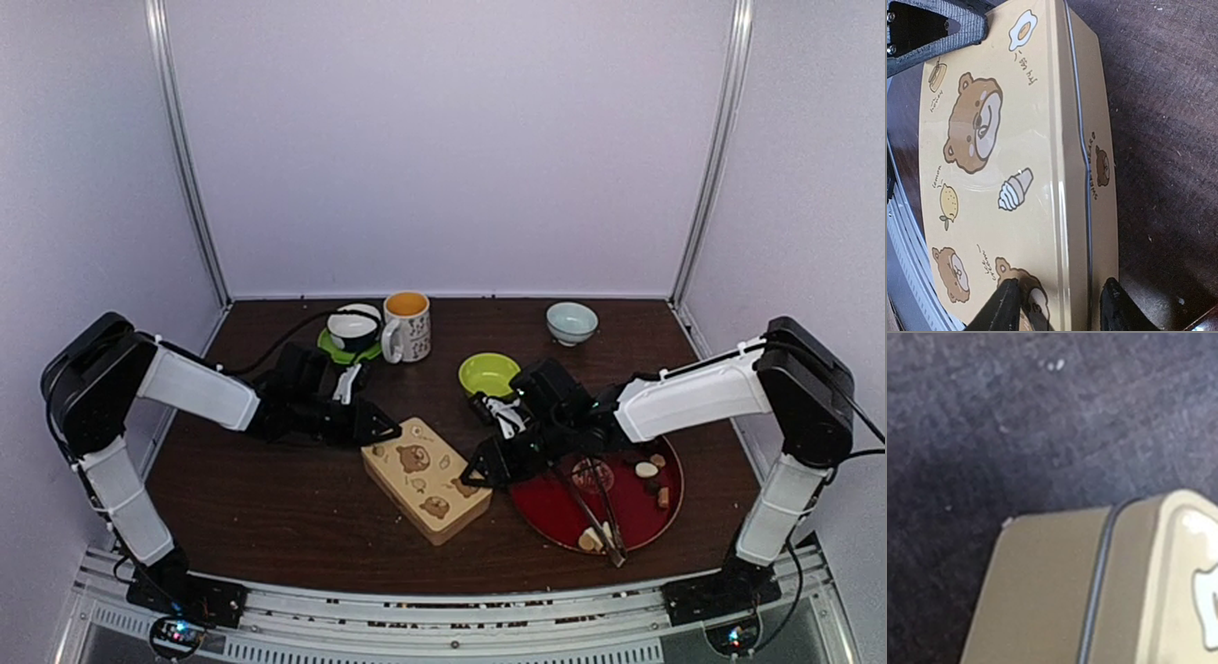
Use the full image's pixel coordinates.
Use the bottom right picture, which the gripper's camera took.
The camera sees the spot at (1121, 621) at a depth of 4 in.
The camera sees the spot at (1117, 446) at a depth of 7 in.
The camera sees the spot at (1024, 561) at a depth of 5 in.
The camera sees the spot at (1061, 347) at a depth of 6 in.
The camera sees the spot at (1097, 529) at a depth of 4 in.
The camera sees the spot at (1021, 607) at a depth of 5 in.
